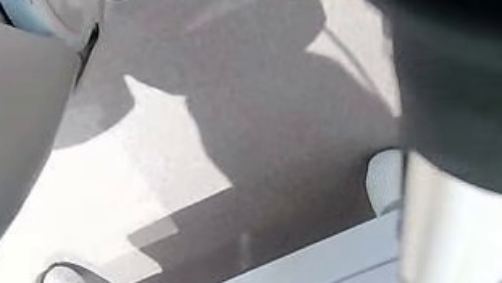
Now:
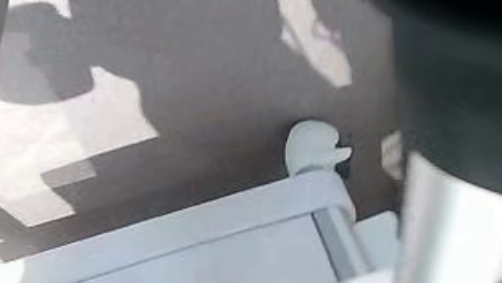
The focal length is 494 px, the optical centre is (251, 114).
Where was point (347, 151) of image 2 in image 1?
hidden
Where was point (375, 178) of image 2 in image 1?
hidden
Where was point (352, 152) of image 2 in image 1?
hidden
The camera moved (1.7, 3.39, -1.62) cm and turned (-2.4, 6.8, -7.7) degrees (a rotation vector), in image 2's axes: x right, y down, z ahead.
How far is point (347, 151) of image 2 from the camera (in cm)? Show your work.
Same point in image 1: hidden, so can't triangulate
Estimated depth ~ 80.0 cm
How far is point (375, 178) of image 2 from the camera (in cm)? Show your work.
Same point in image 1: hidden, so can't triangulate
Estimated depth ~ 85.7 cm
